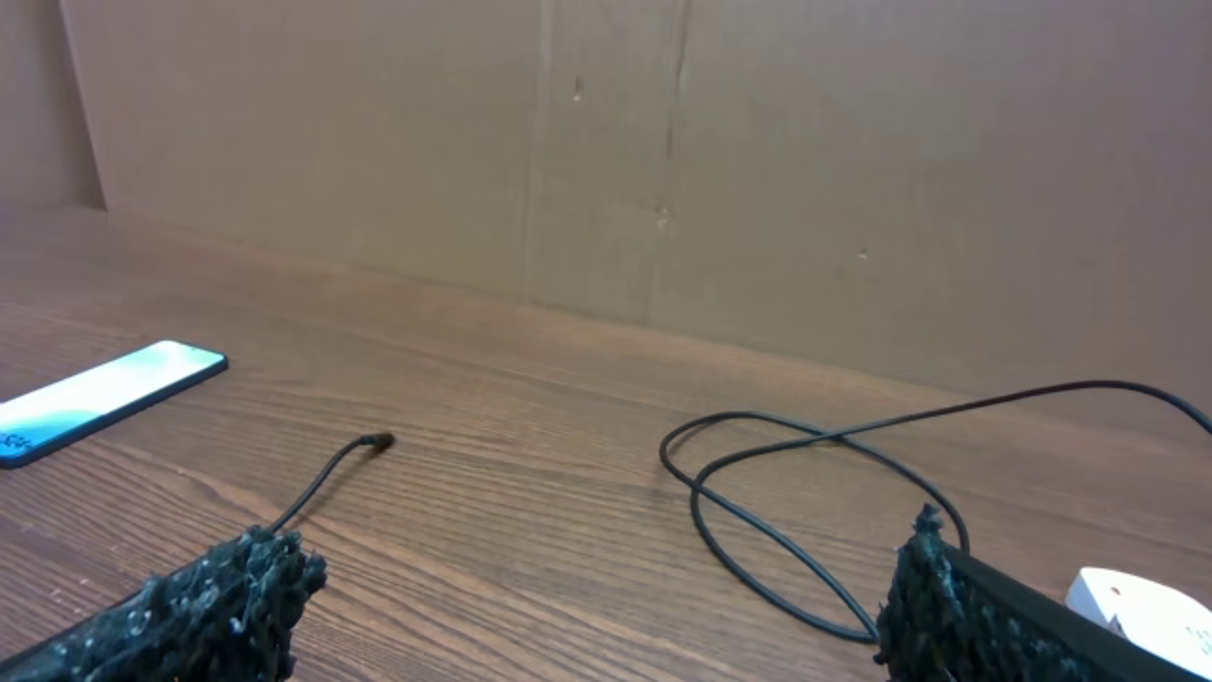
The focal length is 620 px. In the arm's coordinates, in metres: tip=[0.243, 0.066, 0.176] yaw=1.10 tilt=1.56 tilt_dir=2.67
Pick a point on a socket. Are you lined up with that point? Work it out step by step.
Socket: at (1146, 610)
Spot straight below the gripper: below the picture
Gap right in the picture ≈ 0.291 m
Gap up in the picture ≈ 0.155 m
Picture right, in the arm's axes = (cos(yaw), sin(yaw)) = (cos(1.10), sin(1.10)) = (0.454, 0.891)
Picture up, in the arm's axes = (-sin(yaw), cos(yaw)) = (-0.891, 0.454)
Move = gap right × picture right + gap up × picture up = 0.291 × (0.454, 0.891) + 0.155 × (-0.891, 0.454) = (-0.006, 0.330) m
Goal = tip + move = (0.243, 0.066) + (-0.006, 0.330) = (0.237, 0.396) m
Length of the move = √((-0.006)² + 0.330²) = 0.330 m
Lined up (within 0.02 m)? 0.330 ≥ 0.02, so no
